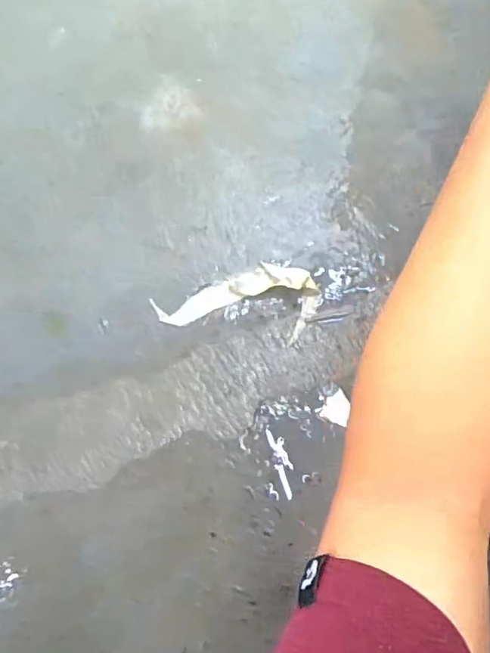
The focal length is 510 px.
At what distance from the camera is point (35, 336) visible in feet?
2.575

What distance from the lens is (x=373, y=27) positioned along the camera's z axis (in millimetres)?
1091

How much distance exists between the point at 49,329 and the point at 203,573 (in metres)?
0.423

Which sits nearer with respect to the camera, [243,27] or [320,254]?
[320,254]

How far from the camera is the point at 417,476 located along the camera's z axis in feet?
0.721

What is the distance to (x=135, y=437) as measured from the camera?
71.6 cm

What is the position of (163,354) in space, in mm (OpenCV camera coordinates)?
(-121, 42, 758)

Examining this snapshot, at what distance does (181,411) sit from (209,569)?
209 mm

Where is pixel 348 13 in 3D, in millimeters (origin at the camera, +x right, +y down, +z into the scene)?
(219, -664, 1076)

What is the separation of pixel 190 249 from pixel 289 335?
219mm

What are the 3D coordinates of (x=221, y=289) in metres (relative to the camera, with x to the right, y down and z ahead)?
(-0.037, -0.057, 0.791)

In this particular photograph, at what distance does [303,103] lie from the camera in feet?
3.117

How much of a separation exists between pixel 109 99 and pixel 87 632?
33.94 inches

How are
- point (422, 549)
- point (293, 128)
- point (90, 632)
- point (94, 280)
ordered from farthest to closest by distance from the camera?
point (293, 128)
point (94, 280)
point (90, 632)
point (422, 549)

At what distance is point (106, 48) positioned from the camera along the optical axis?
96.8cm

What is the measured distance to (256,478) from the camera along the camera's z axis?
26.34 inches

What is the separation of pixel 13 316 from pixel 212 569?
48.2 centimetres

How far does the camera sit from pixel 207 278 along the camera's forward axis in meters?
0.804

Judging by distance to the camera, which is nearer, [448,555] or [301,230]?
[448,555]

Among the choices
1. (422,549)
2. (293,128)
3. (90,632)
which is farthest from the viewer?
(293,128)

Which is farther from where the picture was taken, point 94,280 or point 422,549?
point 94,280

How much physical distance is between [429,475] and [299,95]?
0.891m

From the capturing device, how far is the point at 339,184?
867 mm
